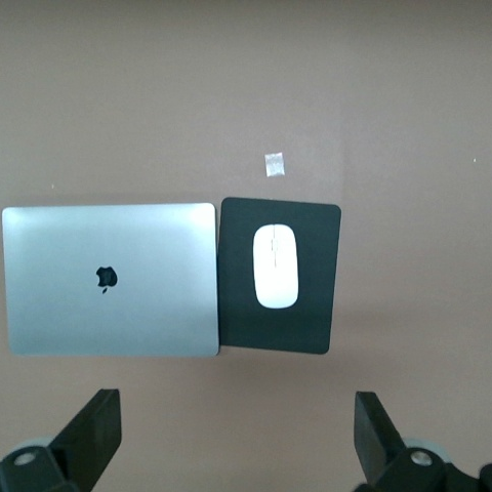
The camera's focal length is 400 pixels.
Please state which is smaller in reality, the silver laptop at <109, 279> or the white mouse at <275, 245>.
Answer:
white mouse
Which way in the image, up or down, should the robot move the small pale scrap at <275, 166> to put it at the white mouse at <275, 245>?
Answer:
down
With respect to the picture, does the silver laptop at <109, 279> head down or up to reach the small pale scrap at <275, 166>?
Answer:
up
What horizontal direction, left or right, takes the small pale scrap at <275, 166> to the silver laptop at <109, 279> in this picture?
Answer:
left
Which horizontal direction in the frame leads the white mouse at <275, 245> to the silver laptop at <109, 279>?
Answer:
left
